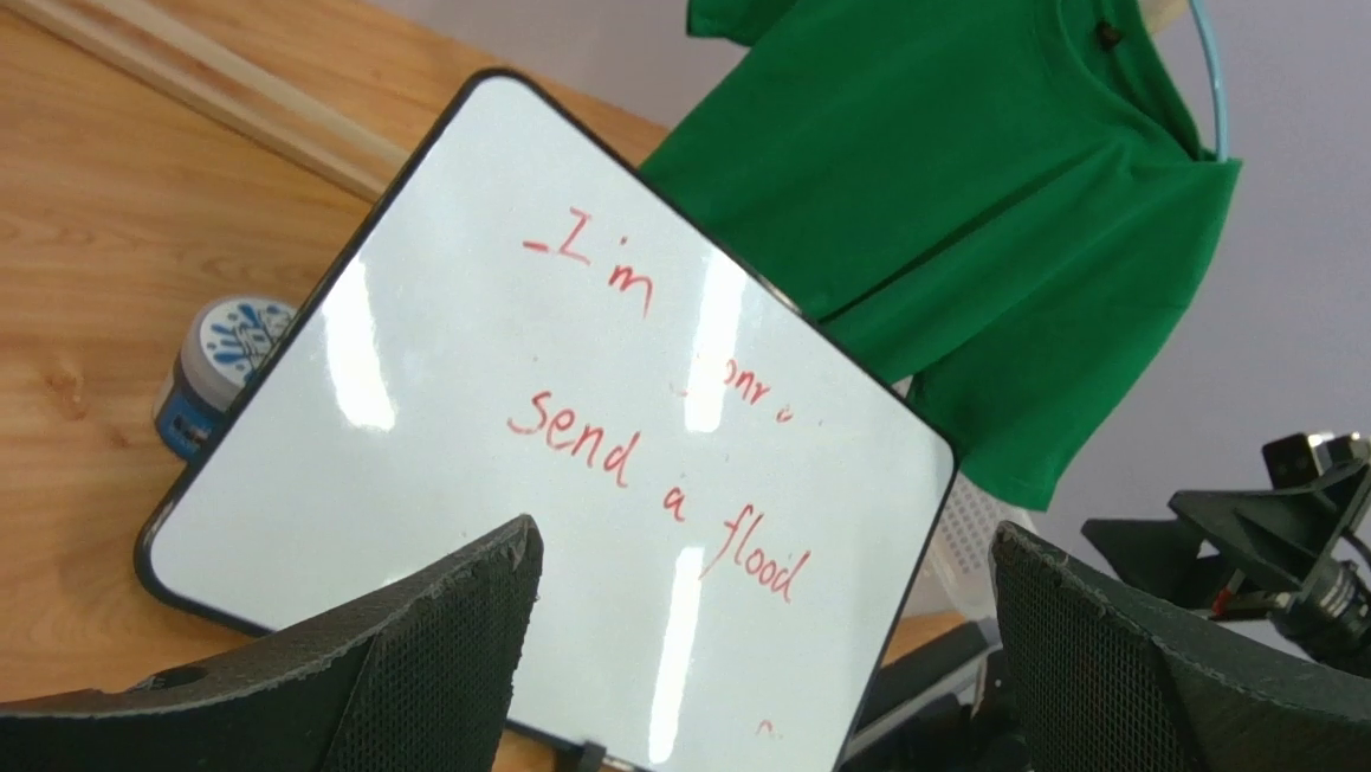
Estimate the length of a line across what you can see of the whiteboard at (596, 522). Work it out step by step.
Actual size ≈ 41.5 cm
Edge pixels: (302, 309), (857, 711)
Size in pixels = √((857 − 302)² + (711 − 309)²) = 685 px
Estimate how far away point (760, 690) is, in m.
0.490
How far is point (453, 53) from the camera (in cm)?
73.8
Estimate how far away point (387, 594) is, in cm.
10.3
